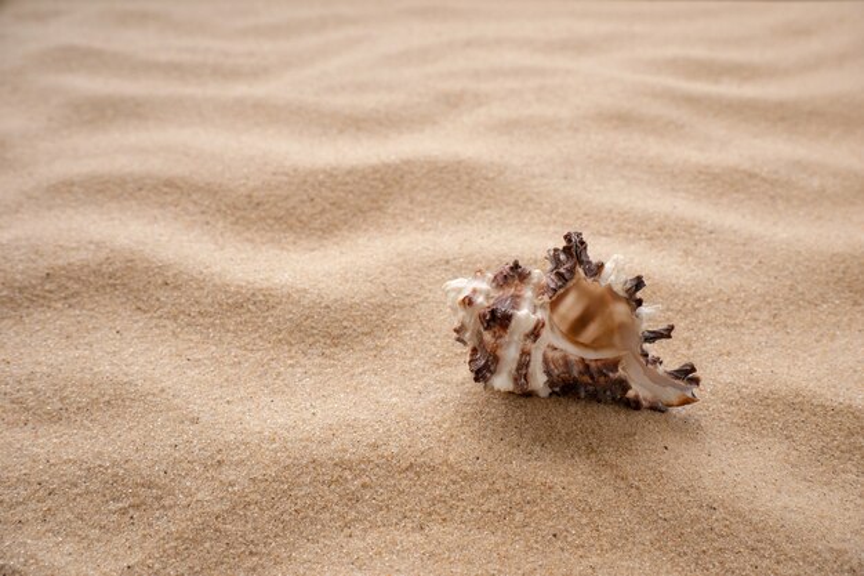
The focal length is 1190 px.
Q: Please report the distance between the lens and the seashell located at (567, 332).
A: It's about 34.1 centimetres away.
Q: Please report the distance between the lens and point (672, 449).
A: It's about 35.2 centimetres away.
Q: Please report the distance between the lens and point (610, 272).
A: It's about 34.0 centimetres away.
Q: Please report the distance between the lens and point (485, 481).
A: It's about 34.3 centimetres away.
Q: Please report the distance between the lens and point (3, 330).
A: It's about 39.8 centimetres away.
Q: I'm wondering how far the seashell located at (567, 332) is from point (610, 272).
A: Looks like 2.1 centimetres.
